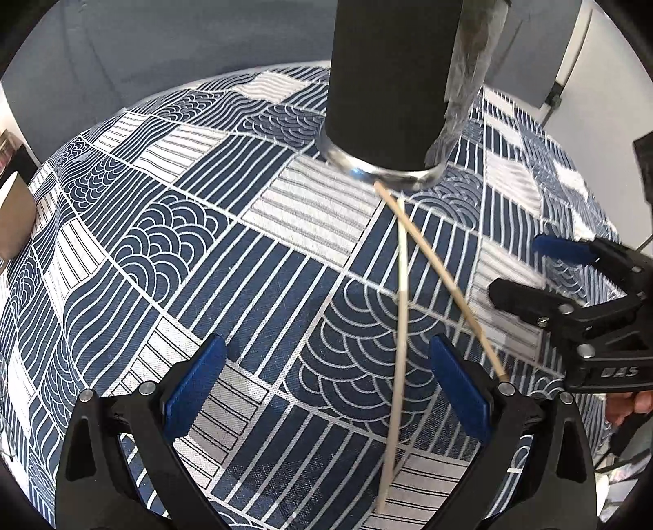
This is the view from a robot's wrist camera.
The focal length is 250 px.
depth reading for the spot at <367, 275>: 14 cm
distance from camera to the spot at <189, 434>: 9 cm
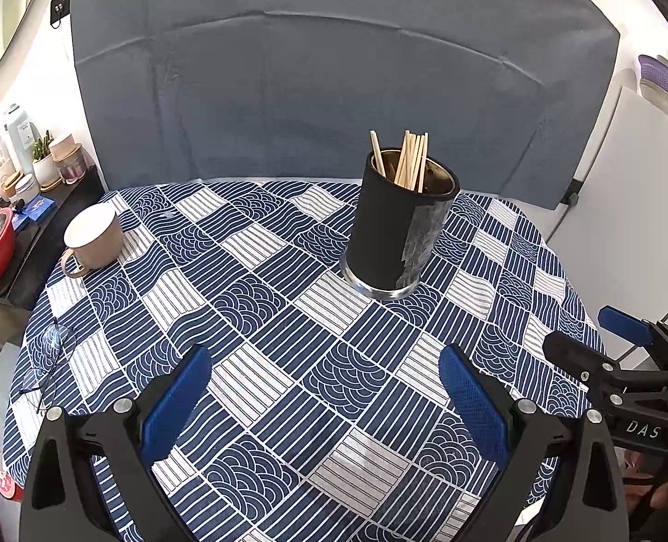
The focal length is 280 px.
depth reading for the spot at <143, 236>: 39 cm
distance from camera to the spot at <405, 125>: 46 cm
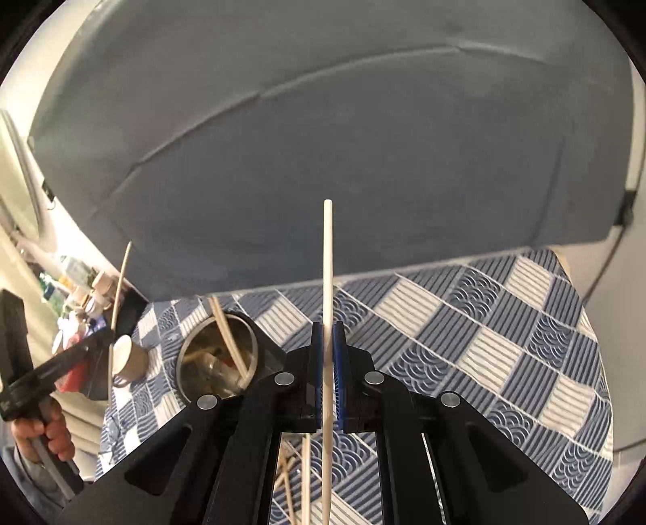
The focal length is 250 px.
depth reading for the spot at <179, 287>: 52 cm
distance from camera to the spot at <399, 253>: 37 cm
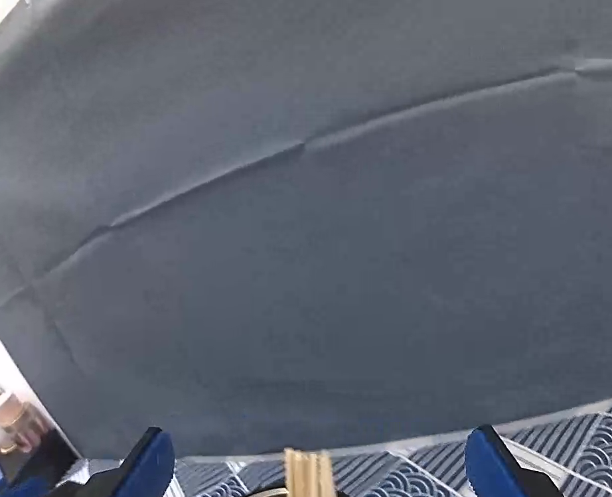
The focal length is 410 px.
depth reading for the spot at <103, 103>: 33 cm
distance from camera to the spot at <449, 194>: 29 cm
